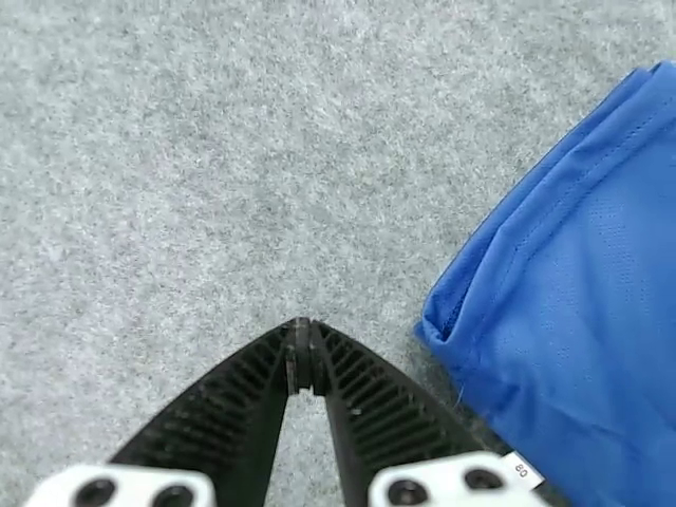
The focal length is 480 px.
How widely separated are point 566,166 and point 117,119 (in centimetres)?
18.7

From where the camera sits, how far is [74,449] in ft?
0.649

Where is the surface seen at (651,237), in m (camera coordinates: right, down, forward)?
(0.125, -0.005, 0.186)

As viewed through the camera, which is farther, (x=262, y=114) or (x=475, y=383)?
(x=262, y=114)

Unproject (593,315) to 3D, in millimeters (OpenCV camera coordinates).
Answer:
(103, 26, 186)

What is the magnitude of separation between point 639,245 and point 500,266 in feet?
0.183

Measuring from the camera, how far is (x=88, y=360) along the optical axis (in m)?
0.201

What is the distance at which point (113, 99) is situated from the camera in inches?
8.38

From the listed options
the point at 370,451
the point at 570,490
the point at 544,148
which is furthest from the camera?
the point at 544,148

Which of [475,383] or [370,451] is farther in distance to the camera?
[475,383]

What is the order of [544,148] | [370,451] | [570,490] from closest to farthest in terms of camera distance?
[370,451] < [570,490] < [544,148]

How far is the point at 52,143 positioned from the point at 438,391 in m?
0.196

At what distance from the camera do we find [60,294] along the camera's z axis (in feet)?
0.674

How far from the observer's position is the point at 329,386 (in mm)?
107

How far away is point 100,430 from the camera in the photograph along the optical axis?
0.649ft

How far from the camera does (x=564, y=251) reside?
18.8cm

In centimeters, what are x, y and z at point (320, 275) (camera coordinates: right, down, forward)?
(-0.3, 1.1, 19.9)

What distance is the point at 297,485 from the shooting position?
18.9cm

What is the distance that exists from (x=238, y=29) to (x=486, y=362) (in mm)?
173

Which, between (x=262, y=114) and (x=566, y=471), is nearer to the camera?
(x=566, y=471)

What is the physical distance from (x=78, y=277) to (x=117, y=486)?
15.5 centimetres

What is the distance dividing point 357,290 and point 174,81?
0.121 meters

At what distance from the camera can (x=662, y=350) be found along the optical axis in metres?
0.182
